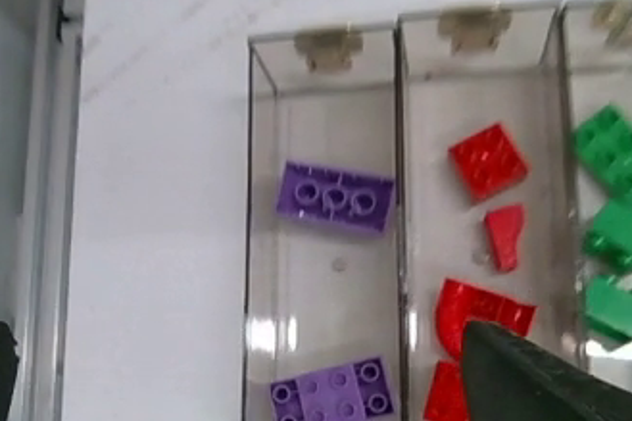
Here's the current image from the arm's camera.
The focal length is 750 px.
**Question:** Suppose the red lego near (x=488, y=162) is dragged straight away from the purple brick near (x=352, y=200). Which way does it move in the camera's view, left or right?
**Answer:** right

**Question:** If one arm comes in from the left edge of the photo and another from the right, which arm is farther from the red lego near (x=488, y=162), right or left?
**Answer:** left

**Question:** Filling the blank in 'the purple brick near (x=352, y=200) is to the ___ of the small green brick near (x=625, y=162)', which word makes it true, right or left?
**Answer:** left

